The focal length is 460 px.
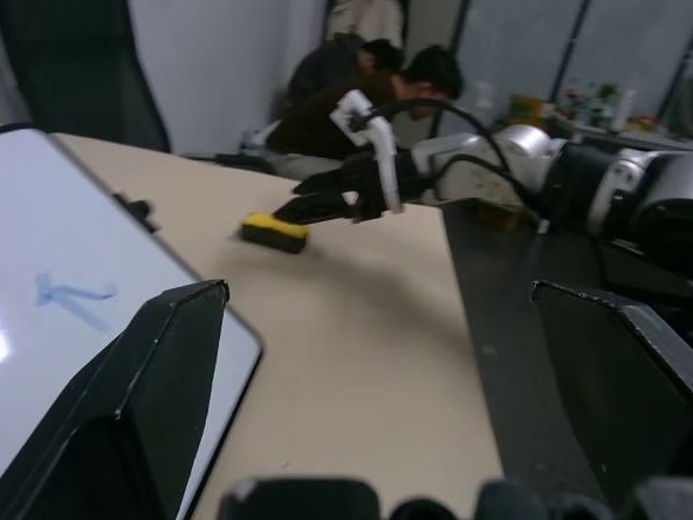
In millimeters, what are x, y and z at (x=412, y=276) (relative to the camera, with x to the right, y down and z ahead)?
(63, 16, 433)

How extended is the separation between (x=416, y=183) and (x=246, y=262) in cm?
16.8

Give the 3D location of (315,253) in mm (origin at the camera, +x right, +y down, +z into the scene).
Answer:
(-30, -6, 445)

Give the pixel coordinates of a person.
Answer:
[372,83]

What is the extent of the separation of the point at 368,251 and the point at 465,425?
221 millimetres

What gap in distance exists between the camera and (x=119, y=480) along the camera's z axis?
6.1 centimetres

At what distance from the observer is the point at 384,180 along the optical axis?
0.405 meters

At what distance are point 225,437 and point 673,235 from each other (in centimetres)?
29.7

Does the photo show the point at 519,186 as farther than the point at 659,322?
Yes

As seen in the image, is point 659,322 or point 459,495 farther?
point 459,495

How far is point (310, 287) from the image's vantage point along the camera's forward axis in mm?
391

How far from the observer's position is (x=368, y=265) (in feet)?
1.443

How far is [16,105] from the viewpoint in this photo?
0.822 m

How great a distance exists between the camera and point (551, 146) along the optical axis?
1.162 ft

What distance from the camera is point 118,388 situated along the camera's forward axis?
60 millimetres

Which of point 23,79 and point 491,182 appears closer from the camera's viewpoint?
point 491,182

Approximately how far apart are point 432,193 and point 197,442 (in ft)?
1.167

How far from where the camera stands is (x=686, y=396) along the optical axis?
0.060 m
